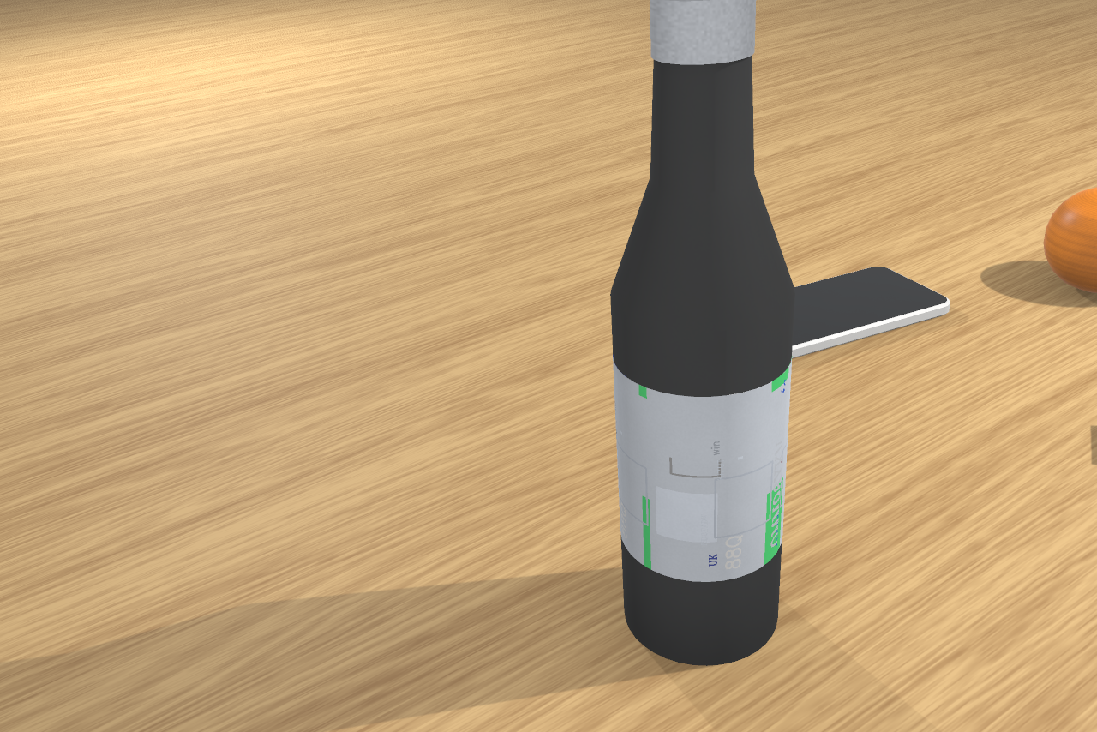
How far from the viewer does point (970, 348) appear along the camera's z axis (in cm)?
56.2

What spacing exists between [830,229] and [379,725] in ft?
1.714

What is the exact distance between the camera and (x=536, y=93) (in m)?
1.182

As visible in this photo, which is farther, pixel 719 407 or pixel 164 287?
pixel 164 287

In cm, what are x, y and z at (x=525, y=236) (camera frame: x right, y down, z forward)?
(-1.8, -10.1, 76.8)

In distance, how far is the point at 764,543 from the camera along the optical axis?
347mm

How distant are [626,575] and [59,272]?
59.0 centimetres

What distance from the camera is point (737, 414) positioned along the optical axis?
1.034 feet

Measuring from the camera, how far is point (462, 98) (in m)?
1.189

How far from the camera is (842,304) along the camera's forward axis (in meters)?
0.605

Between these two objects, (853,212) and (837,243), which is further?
(853,212)

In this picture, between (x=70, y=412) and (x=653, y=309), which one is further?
(x=70, y=412)

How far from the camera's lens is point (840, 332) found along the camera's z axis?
57.3cm

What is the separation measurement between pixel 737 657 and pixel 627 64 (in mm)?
1051

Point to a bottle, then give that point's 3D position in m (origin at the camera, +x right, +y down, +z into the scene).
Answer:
[702,355], at (0.047, -0.003, 0.304)

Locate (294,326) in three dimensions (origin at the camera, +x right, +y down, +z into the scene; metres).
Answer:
(-0.167, -0.026, 0.652)

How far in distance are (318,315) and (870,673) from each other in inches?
17.07

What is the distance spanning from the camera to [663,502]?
33.6 cm
